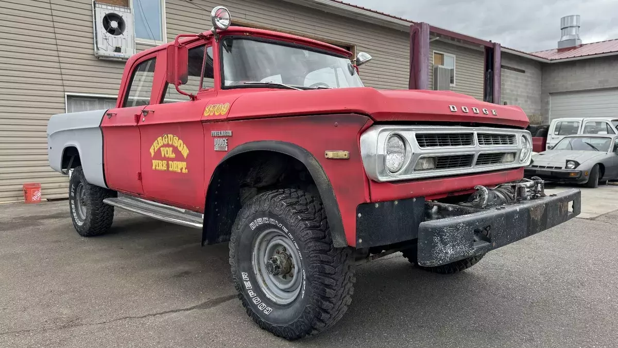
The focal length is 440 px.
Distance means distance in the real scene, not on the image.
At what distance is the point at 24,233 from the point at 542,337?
19.7ft

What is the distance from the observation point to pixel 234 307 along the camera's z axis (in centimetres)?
329

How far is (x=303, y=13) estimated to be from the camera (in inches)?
462

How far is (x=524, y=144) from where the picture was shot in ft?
11.3

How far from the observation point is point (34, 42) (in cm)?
819

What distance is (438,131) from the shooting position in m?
2.55

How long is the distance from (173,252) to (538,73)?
2240cm

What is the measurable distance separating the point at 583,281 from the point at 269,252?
2907 mm

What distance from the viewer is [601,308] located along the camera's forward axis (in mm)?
3262

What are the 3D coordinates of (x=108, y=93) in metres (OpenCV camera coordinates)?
(-4.12, -1.65, 8.96)

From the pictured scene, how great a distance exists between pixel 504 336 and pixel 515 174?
1254 millimetres

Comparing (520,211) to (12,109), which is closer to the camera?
(520,211)

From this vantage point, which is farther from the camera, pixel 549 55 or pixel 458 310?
pixel 549 55

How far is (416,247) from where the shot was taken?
10.8ft

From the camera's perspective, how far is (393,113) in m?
2.32

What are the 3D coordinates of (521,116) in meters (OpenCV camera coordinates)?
(1.65, -0.45, 3.38)

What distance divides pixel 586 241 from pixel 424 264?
4211 mm

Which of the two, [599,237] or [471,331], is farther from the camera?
[599,237]

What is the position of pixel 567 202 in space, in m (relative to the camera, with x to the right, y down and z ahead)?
(1.84, 0.21, 3.11)

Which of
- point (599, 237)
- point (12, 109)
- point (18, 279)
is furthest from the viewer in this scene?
point (12, 109)

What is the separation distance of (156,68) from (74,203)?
2.55 metres

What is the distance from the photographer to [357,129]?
2307 millimetres

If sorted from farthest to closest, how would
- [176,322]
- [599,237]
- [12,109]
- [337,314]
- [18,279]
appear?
[12,109]
[599,237]
[18,279]
[176,322]
[337,314]
